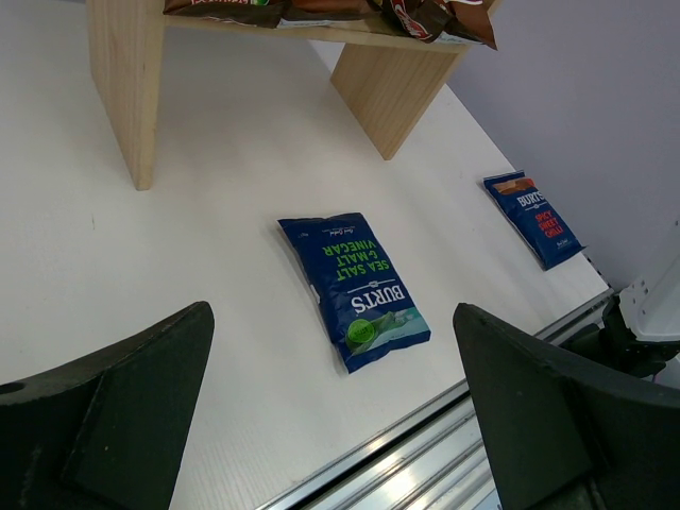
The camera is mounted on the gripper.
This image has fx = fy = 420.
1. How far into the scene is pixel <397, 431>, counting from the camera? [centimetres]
Approximately 44.0 centimetres.
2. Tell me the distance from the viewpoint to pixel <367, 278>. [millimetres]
Roughly 490 millimetres from the viewpoint.
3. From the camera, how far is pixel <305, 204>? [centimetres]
56.0 centimetres from the camera.
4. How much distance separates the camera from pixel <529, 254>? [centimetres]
It's about 71.2 centimetres away.
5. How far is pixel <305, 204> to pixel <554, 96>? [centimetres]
I get 60.3 centimetres.
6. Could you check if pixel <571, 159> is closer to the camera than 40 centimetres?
no
